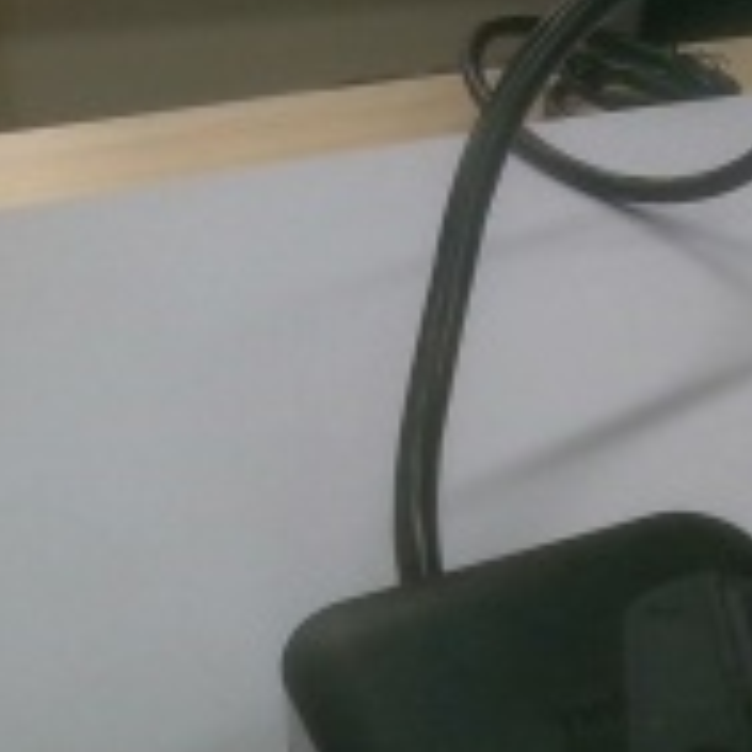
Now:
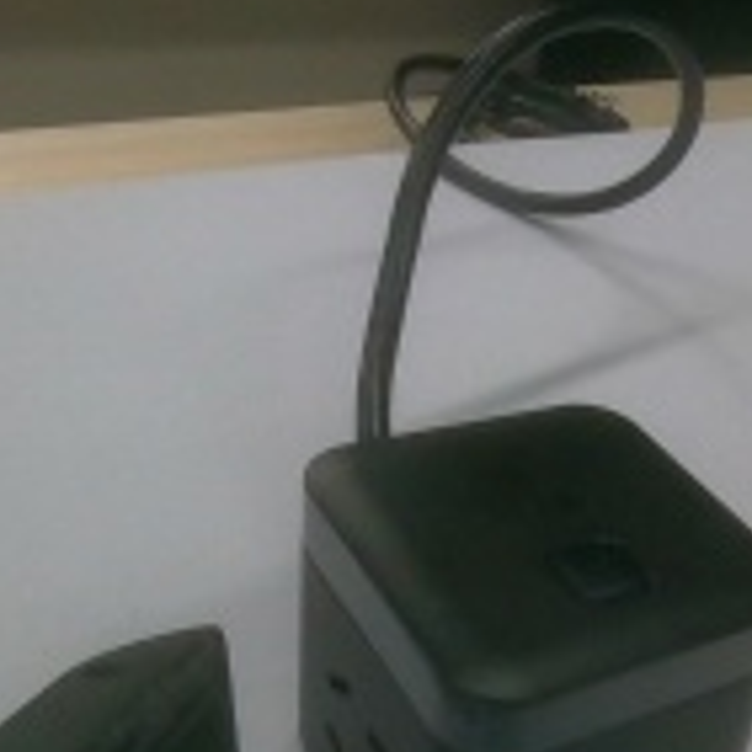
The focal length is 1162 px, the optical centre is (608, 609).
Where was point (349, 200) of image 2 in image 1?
[414, 193]
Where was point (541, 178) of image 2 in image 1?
[638, 159]
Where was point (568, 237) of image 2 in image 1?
[669, 228]
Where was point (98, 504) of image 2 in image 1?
[88, 606]
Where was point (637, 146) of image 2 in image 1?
[751, 116]
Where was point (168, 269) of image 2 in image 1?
[198, 292]
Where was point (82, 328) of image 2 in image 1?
[92, 371]
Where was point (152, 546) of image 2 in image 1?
[148, 664]
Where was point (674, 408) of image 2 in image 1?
out of view
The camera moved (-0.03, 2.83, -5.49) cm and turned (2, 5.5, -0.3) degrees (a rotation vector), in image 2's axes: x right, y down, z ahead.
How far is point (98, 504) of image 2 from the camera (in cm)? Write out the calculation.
Same point in image 1: (88, 606)
Lens distortion: small
Corrected for the turn = (88, 606) rotated by (-2, -5.5, 0.3) degrees = (-53, 644)
Parallax in x = -53 - 98 = -151 px
Pixels from centre = -53 - 608 = -661 px
Depth = (focal length * move right - pixels from centre * move ahead) / parallax = (1162 * (-0.03) - (-661) * (-5.49)) / (-151) = (-34.86 - 3628.89) / (-151) = -3663.75 / (-151) = 24.3 cm
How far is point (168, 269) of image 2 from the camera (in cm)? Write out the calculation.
Same point in image 1: (198, 292)
Lens distortion: small
Corrected for the turn = (198, 292) rotated by (-2, -5.5, 0.3) degrees = (74, 321)
Parallax in x = 74 - 168 = -94 px
Pixels from centre = 74 - 608 = -534 px
Depth = (focal length * move right - pixels from centre * move ahead) / parallax = (1162 * (-0.03) - (-534) * (-5.49)) / (-94) = (-34.86 - 2931.66) / (-94) = -2966.52 / (-94) = 31.6 cm
